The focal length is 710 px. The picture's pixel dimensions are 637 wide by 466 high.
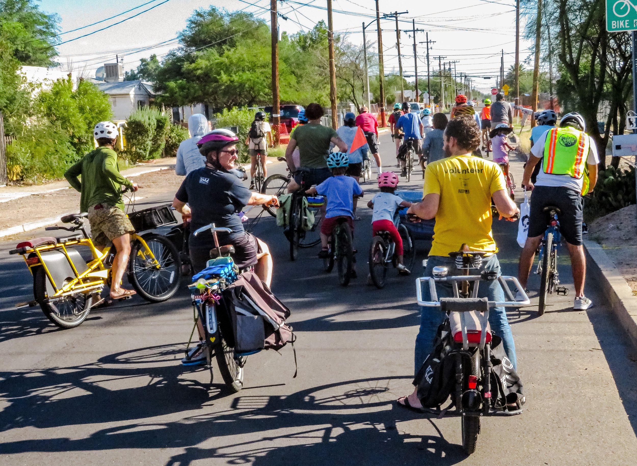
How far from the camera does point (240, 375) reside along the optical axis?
522 centimetres

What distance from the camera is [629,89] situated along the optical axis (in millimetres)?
12289

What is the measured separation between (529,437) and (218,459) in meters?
1.83

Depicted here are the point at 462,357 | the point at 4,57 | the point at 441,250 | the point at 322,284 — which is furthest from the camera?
the point at 4,57

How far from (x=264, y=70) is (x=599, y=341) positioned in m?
53.2

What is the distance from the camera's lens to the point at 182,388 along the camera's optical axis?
5.26 metres

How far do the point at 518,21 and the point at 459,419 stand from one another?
1457 inches

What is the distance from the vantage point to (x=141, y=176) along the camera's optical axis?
22.8 m

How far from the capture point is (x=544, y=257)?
6672mm

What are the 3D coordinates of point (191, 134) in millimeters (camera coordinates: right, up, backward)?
(-1510, 1164, -8469)

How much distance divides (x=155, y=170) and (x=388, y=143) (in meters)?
15.7

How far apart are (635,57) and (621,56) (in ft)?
11.6

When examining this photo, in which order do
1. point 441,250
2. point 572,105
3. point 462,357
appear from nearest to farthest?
point 462,357
point 441,250
point 572,105

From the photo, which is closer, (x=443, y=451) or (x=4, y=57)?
(x=443, y=451)

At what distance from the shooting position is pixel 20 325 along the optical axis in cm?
711

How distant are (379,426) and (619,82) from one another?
9.93 metres

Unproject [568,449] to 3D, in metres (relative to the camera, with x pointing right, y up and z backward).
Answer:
(1.41, -1.22, -4.04)

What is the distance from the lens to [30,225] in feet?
44.7

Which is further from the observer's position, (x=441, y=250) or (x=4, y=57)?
(x=4, y=57)

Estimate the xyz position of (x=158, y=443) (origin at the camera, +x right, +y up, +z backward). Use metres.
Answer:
(-0.97, -1.28, -4.32)

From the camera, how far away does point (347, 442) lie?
423cm

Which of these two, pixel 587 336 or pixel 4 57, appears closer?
pixel 587 336

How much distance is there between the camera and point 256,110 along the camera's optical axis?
37.1m
